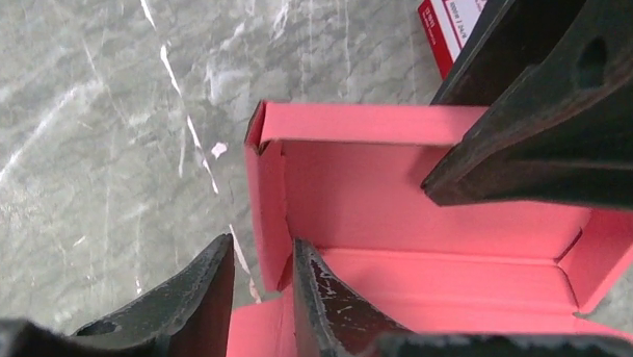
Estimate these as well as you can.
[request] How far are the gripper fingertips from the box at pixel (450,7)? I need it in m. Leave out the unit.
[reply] 0.162
